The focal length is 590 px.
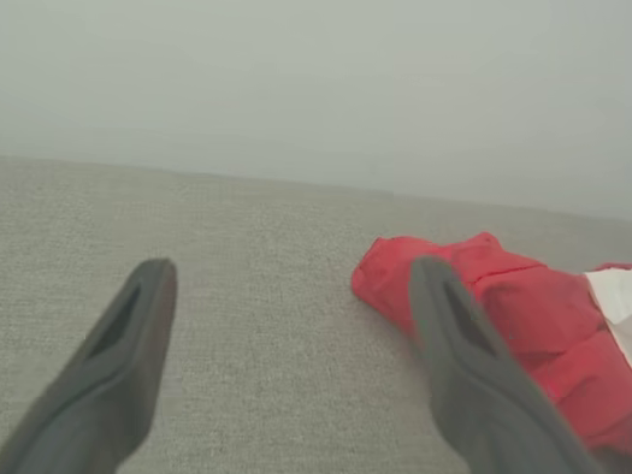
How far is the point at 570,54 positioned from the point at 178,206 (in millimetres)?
506

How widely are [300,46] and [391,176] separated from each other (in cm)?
19.4

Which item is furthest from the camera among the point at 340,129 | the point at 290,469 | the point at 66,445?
the point at 340,129

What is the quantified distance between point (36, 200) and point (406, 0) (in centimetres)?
42.6

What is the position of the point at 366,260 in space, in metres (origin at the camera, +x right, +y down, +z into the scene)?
(0.028, 0.013, 0.332)

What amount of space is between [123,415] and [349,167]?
2.102ft

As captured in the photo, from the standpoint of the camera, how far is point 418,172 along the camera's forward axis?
28.48 inches

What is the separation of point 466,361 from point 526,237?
411mm

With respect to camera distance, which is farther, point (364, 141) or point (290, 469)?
point (364, 141)

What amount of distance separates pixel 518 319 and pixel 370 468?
101 mm

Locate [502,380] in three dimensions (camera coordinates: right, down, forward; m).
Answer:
(0.024, 0.019, 0.076)

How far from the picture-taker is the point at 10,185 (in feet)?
1.32

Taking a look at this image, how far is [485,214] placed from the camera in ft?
1.62

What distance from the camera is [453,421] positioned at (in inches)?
3.24

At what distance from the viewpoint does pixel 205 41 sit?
1.987ft

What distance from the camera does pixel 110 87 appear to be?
615mm

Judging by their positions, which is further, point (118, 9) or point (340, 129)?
point (340, 129)

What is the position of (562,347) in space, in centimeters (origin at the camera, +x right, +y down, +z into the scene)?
(11.3, 5.1, 27.0)

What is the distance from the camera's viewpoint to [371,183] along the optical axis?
0.72 meters

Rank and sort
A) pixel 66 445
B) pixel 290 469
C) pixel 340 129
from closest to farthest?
pixel 66 445 → pixel 290 469 → pixel 340 129

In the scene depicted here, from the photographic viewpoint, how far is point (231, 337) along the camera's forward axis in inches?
11.47

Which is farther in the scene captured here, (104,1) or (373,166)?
(373,166)

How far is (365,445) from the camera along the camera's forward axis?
0.822 ft
